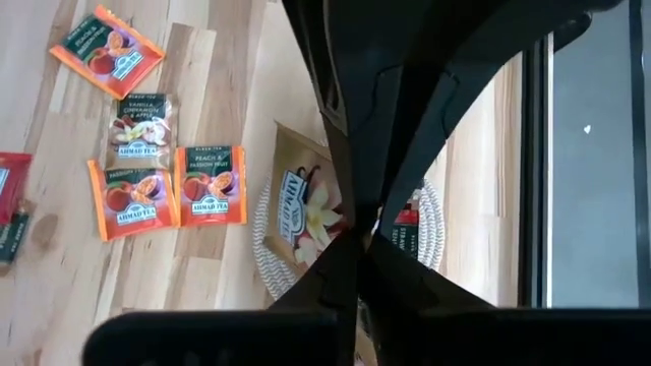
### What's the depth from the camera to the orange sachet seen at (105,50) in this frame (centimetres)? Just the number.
31.3

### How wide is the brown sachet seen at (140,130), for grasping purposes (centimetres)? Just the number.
6.2

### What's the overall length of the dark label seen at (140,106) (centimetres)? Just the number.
4.4

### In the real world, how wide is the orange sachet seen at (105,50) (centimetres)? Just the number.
7.8

